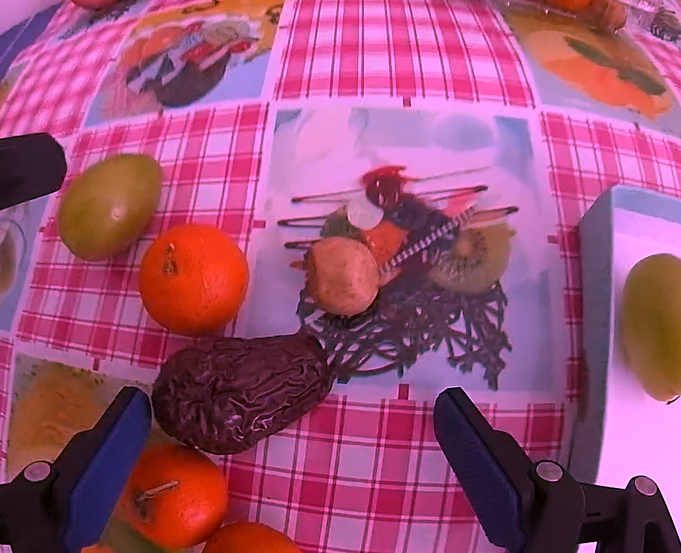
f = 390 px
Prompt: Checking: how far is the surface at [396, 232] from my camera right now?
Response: It's about 141 mm away.

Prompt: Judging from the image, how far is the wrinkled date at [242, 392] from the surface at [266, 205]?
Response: That's roughly 77 mm.

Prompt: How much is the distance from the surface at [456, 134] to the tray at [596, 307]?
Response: About 87 mm apart.

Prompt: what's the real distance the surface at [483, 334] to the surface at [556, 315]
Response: Just about 30 mm.

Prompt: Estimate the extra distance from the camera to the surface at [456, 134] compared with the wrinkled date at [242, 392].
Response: Roughly 47 mm.

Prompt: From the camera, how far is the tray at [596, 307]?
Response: Roughly 108 mm.

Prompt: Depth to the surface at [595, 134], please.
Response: Somewhere near 142 mm.

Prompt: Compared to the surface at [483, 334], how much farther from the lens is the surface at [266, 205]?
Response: The surface at [266, 205] sits 23 mm further back.

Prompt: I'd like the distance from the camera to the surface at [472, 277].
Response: 133 mm, roughly.

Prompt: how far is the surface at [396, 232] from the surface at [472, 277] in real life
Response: I'd say 33 mm.

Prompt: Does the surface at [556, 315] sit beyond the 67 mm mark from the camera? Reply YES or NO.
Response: YES.

